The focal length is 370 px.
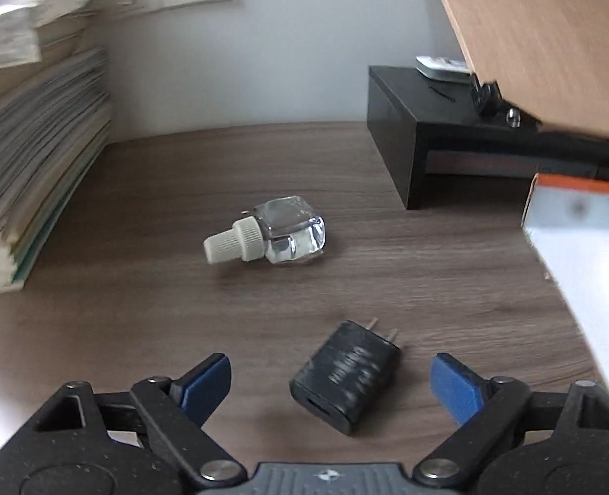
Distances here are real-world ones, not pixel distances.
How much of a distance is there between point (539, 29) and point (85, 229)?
475 mm

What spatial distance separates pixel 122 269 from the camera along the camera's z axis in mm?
248

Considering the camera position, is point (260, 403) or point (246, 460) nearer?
point (246, 460)

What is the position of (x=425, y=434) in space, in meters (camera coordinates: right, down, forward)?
(0.055, 0.086, 0.149)

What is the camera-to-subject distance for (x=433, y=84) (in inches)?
12.81

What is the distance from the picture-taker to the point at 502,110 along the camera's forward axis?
9.25 inches

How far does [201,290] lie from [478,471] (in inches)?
7.82

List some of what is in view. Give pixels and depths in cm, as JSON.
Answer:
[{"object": "beige cap", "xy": [249, 239], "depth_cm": 22.9}, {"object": "black plug charger", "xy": [348, 382], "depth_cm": 15.2}]

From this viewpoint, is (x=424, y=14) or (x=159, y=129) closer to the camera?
(x=424, y=14)

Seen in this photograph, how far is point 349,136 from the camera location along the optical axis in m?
0.406

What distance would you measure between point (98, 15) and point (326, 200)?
0.374m

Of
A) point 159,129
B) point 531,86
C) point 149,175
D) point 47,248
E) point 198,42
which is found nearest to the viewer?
point 531,86

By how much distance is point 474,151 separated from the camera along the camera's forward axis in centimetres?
31.1

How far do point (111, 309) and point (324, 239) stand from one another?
0.148 m

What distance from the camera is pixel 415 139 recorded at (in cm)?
24.9

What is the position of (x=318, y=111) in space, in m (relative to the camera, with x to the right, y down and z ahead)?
(0.016, -0.172, 0.449)

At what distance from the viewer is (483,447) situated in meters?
0.061

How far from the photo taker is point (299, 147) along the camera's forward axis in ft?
1.271
